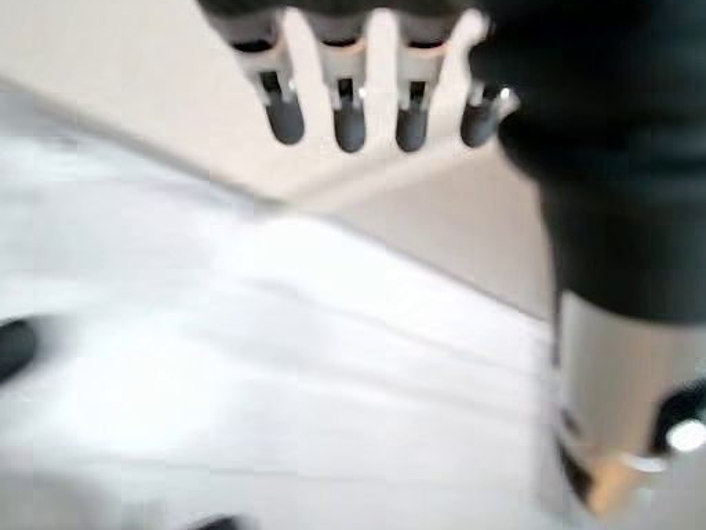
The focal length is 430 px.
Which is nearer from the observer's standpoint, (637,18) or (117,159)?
(637,18)

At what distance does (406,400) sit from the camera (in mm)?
1024

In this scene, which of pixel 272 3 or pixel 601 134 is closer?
pixel 601 134

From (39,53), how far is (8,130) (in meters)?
0.11

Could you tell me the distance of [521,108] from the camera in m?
0.10

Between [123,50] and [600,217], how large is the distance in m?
0.60

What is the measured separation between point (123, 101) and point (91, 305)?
275 millimetres

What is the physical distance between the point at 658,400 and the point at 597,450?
0.130 feet

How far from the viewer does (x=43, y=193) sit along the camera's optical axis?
604 millimetres

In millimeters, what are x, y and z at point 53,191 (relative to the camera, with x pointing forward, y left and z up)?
(610, 389, 96)

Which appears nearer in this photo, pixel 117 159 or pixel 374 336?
pixel 117 159

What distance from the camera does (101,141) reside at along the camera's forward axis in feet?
2.13

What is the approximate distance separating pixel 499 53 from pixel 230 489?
2.492ft

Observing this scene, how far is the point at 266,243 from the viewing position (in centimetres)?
80.9

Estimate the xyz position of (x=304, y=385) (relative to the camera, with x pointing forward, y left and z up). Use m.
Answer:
(0.820, 0.090, -0.227)

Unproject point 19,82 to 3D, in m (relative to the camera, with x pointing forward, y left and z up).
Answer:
(0.582, 0.410, 0.226)

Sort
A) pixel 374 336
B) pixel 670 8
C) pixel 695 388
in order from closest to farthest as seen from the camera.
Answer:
pixel 670 8 < pixel 695 388 < pixel 374 336

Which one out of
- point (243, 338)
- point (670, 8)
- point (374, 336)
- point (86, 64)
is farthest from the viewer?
point (374, 336)

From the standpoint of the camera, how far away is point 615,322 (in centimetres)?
11.1

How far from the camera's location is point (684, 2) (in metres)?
0.07

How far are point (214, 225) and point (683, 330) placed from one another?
71.9 cm

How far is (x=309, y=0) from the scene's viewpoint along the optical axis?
5.04 inches

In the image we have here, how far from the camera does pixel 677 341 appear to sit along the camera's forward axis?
10.5 cm
